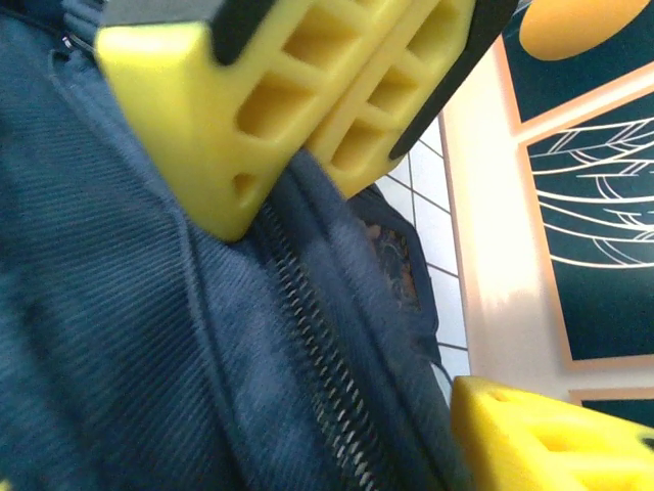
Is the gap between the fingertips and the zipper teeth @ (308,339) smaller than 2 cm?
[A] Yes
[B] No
B

